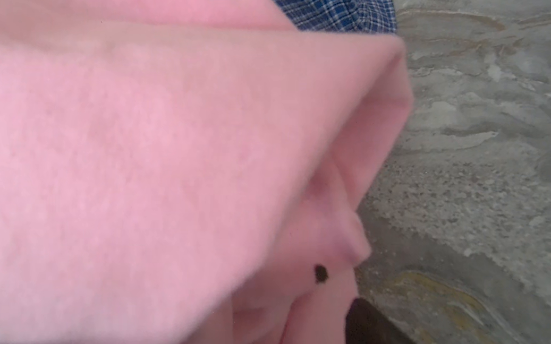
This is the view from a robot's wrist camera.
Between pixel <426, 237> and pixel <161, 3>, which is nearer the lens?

pixel <161, 3>

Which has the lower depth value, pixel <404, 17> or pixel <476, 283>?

pixel <476, 283>

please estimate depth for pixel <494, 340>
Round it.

18 cm

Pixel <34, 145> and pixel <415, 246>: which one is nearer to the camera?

pixel <34, 145>

